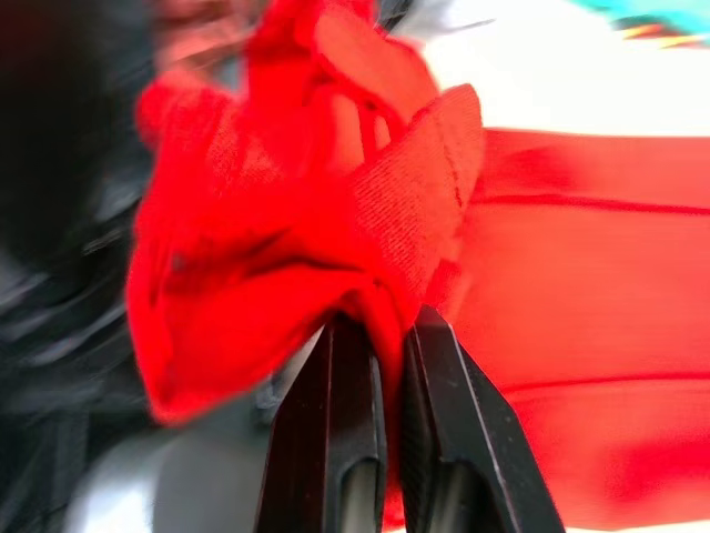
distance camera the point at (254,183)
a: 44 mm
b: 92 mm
b
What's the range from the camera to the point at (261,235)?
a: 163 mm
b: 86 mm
b
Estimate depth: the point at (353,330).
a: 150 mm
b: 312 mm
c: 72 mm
c
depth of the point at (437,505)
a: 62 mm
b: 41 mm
a
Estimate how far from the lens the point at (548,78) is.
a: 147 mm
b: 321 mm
b
